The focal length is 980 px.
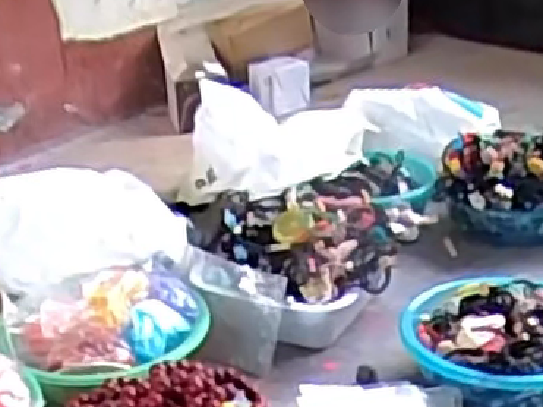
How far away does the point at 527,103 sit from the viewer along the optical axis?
81.13 inches

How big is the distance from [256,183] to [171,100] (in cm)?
60.9

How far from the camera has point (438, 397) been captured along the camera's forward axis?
1011 millimetres

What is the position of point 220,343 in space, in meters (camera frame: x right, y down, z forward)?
(-0.059, 0.162, 1.136)

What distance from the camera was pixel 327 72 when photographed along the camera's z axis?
222.5 centimetres

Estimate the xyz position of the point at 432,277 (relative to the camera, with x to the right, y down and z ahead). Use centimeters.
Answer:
(21.0, 9.6, 127.9)

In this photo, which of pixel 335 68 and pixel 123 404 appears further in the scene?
pixel 335 68

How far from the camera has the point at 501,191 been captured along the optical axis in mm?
1346

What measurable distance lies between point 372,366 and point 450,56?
4.819 ft

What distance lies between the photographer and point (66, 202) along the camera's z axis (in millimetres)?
1388

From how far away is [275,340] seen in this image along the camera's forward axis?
113.4cm

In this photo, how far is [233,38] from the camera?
2064mm

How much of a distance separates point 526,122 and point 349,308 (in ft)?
3.449

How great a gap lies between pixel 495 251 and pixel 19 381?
2.383 ft

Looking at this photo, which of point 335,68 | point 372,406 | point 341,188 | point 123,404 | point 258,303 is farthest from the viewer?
point 335,68

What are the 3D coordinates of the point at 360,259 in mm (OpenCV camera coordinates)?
(107, 68, 1178)

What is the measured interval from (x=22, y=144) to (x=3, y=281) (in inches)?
27.75

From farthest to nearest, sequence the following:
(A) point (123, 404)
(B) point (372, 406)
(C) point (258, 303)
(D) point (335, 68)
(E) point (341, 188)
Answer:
(D) point (335, 68), (E) point (341, 188), (C) point (258, 303), (B) point (372, 406), (A) point (123, 404)

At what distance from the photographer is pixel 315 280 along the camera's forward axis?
3.754 feet

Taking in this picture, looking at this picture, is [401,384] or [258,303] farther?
[258,303]

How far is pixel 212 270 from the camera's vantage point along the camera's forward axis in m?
1.192

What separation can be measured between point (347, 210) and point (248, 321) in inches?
7.97

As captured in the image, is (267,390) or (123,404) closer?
(123,404)
